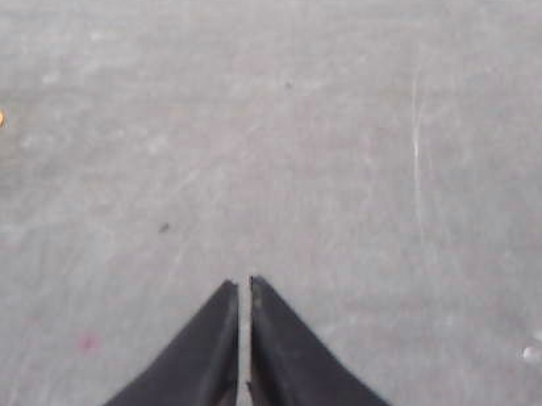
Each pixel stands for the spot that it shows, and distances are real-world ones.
The segment joining the point at (90, 65) and the point at (165, 103) has a length of nine centimetres.
The distance from the camera to the point at (8, 21) comes out to fifty-four centimetres.
The range from the camera to the point at (530, 291) is twenty-nine centimetres.
